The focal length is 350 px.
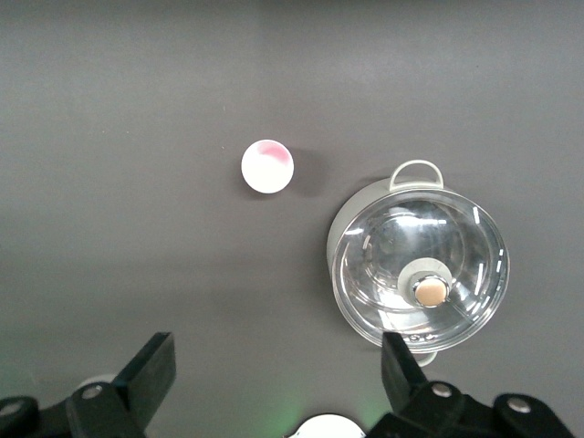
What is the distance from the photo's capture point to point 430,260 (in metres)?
0.445

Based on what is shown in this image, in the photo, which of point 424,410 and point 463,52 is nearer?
point 424,410

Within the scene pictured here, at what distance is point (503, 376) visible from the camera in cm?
65.7

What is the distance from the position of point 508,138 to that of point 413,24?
0.774 ft

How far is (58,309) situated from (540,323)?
90.2cm

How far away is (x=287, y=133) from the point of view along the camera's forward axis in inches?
23.04

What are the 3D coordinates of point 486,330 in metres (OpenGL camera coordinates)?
(0.351, -0.201, -0.639)

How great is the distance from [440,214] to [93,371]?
72.1 centimetres

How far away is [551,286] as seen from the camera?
0.614 m

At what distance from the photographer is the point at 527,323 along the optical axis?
63.1cm

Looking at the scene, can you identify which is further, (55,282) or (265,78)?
(55,282)

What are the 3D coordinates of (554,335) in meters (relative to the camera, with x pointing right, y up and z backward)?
(0.471, -0.208, -0.633)

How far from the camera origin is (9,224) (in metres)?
0.646

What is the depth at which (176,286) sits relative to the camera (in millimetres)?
654

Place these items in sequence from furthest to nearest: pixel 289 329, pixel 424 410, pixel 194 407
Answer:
1. pixel 194 407
2. pixel 289 329
3. pixel 424 410

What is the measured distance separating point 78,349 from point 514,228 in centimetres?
84.5

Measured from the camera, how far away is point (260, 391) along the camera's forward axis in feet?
2.276

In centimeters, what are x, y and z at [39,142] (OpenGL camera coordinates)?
(-44.4, 13.5, -61.0)

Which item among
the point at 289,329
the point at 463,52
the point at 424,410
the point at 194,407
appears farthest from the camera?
the point at 194,407

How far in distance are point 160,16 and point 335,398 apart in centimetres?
74.5

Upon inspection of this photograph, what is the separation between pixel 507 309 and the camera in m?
0.628

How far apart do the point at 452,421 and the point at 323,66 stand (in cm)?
55.3

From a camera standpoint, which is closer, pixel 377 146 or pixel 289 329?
pixel 377 146
